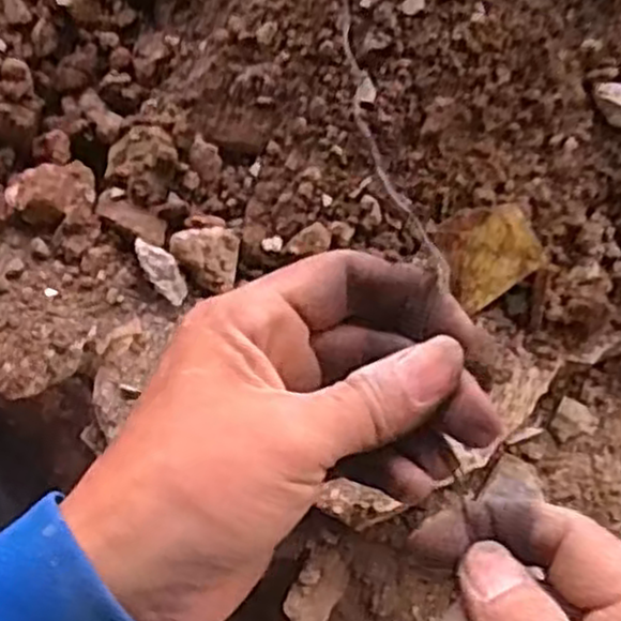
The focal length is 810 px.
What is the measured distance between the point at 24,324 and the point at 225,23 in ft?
0.902

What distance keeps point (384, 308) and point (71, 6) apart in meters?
0.513

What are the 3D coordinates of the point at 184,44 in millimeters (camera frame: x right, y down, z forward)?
(-102, -203, 649)

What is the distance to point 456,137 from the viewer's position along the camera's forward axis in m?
0.640

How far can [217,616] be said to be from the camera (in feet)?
0.770

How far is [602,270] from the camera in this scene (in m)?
0.674

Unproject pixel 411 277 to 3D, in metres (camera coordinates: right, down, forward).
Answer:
(0.028, -0.008, 0.253)

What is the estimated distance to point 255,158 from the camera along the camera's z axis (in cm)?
64.1

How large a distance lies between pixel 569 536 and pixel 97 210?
1.624 feet

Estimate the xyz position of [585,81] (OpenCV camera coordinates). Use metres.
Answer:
(0.197, -0.165, 0.671)

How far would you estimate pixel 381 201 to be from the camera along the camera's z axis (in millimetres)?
635

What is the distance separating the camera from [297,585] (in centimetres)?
61.8

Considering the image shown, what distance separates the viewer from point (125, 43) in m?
0.665

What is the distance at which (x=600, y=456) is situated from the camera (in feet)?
2.227

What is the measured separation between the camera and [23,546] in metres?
0.207
